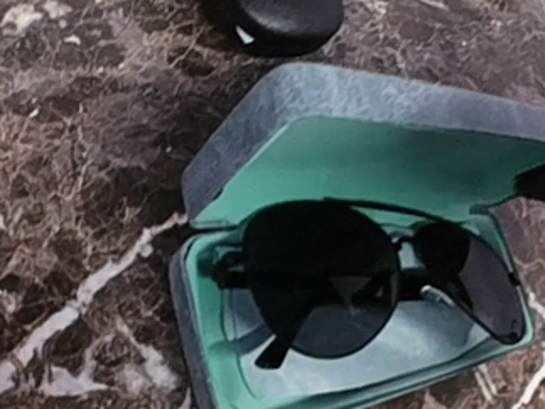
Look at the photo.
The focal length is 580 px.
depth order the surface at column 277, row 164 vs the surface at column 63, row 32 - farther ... The surface at column 63, row 32.
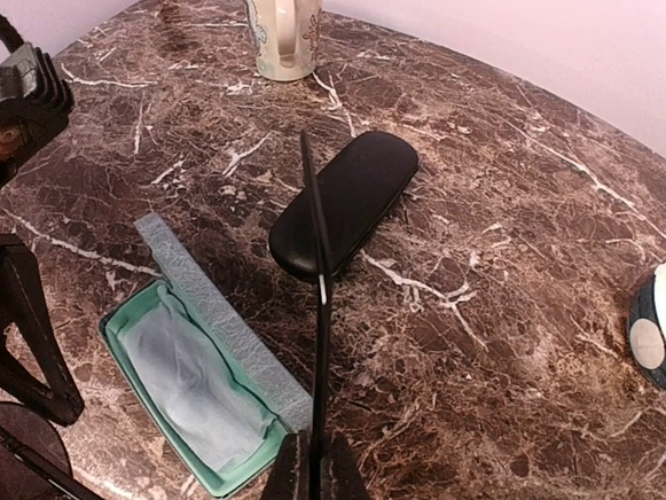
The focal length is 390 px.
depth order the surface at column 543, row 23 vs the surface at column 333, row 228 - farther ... The surface at column 543, row 23.
